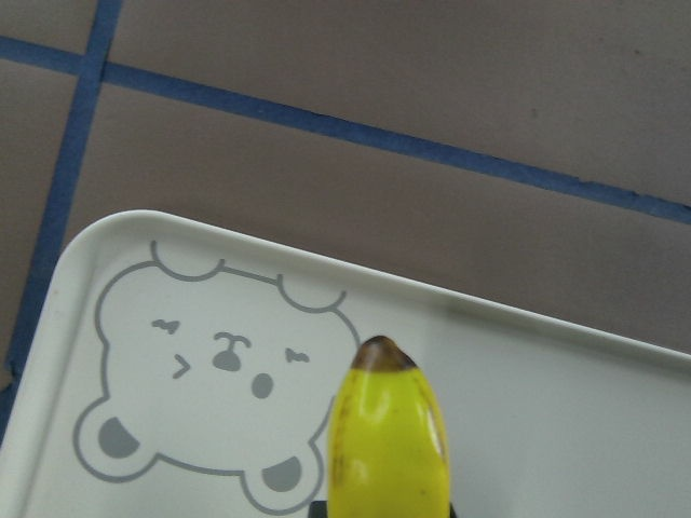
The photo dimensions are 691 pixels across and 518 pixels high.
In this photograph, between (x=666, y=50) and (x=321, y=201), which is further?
(x=666, y=50)

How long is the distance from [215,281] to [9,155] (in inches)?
3.99

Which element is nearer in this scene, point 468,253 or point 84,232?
point 84,232

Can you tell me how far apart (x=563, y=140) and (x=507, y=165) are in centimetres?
3.3

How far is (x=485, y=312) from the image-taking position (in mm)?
230

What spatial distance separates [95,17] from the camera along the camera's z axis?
0.731ft

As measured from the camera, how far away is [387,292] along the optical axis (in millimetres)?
226

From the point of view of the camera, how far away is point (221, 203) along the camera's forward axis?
222 mm

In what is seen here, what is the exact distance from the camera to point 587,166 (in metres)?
0.252

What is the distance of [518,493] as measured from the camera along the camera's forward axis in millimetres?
227

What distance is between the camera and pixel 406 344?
22.6 centimetres

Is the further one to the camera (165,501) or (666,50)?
(666,50)

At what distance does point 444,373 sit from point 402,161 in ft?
0.330

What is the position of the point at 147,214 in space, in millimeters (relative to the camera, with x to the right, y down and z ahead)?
(-82, -20, 209)

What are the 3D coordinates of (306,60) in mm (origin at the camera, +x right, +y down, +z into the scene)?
(-19, -94, 236)

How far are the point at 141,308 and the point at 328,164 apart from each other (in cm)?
10.3

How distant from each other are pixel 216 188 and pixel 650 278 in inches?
8.50

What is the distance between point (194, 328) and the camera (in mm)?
212

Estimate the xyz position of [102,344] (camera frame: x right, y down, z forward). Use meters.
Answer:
(-0.100, 0.034, 0.206)

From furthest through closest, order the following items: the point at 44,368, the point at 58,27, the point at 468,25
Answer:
the point at 468,25 > the point at 58,27 > the point at 44,368

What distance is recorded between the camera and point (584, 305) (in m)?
0.244

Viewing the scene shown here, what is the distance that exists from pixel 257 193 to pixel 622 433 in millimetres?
205

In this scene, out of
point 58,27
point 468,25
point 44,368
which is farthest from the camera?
point 468,25
